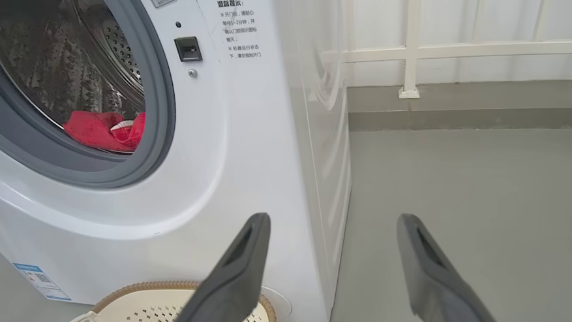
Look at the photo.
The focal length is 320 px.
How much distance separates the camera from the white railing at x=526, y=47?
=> 104.7 cm from the camera.
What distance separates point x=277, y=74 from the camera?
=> It's roughly 30.5 cm from the lens.
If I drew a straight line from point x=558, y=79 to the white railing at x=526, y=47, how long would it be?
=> About 27.9 cm, straight-line.
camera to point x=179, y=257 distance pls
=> Estimated at 49.2 cm.
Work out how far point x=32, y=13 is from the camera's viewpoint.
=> It's about 66.5 cm away.
